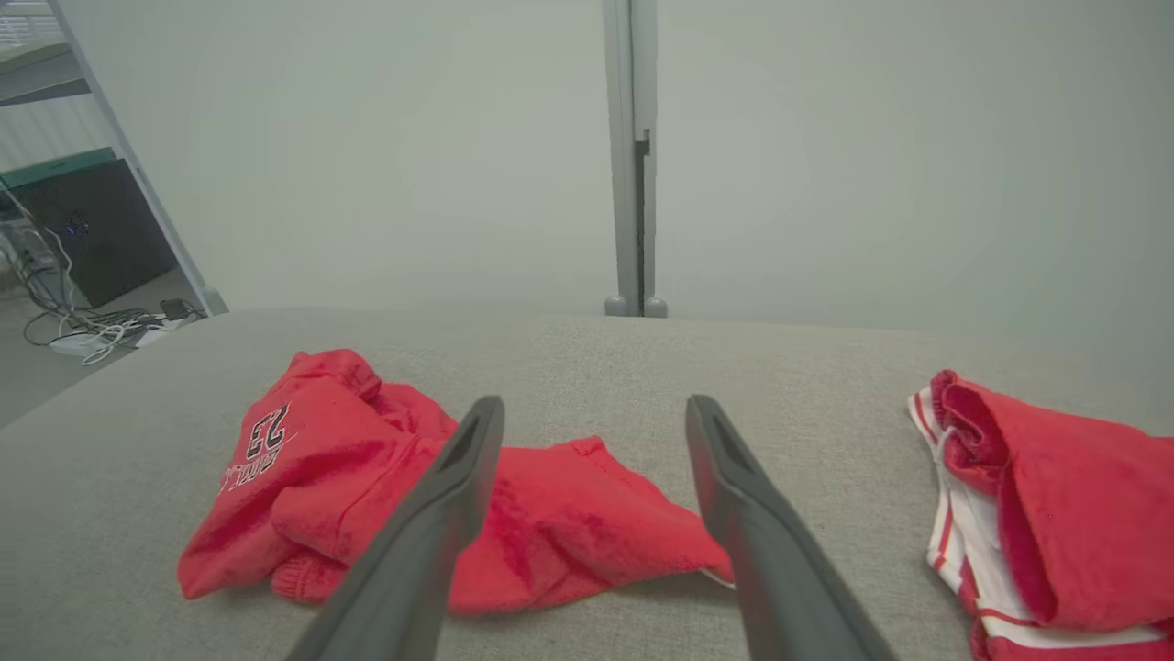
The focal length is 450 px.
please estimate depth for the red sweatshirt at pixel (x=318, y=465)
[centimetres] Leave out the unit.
23.5
